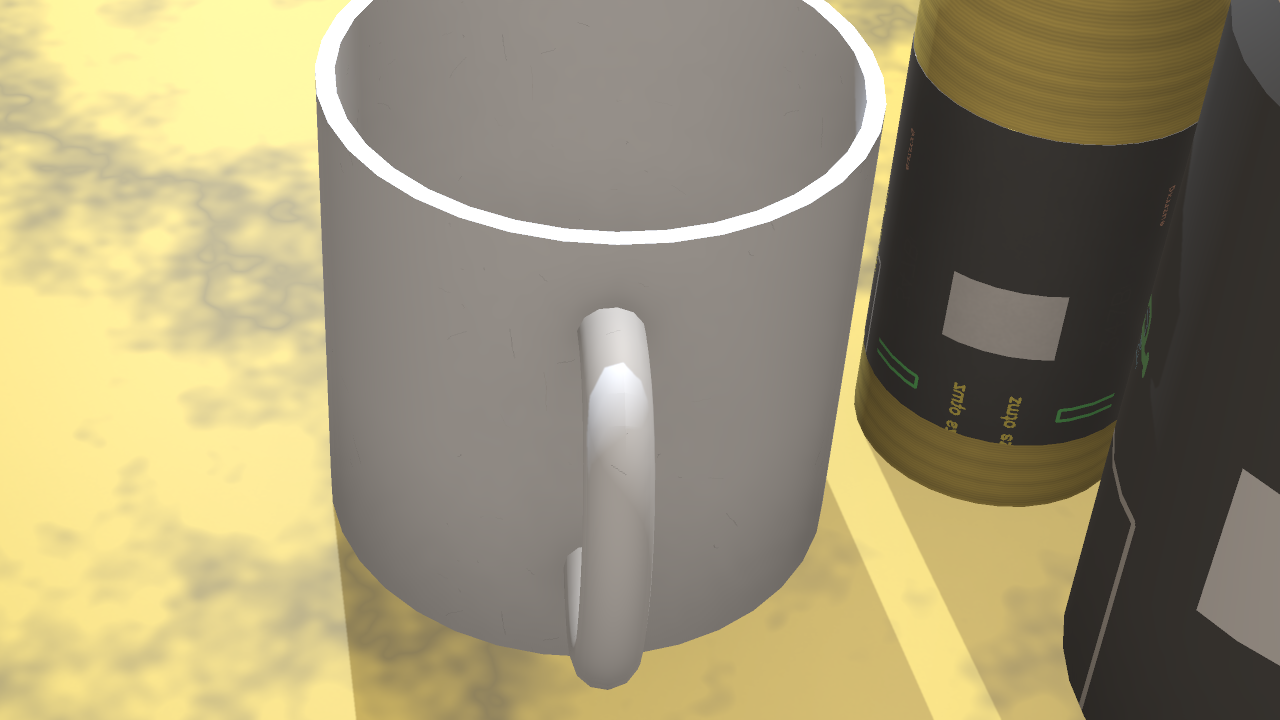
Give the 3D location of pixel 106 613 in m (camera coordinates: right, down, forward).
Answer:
(-0.088, 0.042, 0.360)

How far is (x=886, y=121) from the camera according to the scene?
0.49 metres

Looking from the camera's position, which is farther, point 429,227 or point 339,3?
point 339,3

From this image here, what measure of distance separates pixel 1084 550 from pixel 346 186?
13.1 cm

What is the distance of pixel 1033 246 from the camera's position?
0.35 meters

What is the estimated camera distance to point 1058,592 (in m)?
0.38

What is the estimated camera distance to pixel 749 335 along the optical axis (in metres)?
0.32

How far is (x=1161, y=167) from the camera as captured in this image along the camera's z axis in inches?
13.75

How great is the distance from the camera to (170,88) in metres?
0.48

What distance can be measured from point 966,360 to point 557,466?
3.23 inches

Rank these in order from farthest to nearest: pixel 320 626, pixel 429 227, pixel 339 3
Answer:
pixel 339 3, pixel 320 626, pixel 429 227

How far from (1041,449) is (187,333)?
161 millimetres

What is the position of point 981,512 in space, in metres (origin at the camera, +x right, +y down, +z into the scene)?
(0.061, 0.027, 0.391)

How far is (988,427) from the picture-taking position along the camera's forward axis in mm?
381

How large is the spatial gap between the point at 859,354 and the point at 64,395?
0.492ft

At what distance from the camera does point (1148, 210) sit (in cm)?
35.4

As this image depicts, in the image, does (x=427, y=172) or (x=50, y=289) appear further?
(x=50, y=289)

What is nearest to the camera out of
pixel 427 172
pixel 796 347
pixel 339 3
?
pixel 796 347

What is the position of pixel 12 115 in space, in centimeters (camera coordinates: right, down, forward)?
(-13.4, -5.2, 46.7)

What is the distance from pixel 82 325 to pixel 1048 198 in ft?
0.61

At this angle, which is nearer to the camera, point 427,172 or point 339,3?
point 427,172

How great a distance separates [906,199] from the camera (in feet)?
1.21

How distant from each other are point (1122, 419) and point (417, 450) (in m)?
0.11
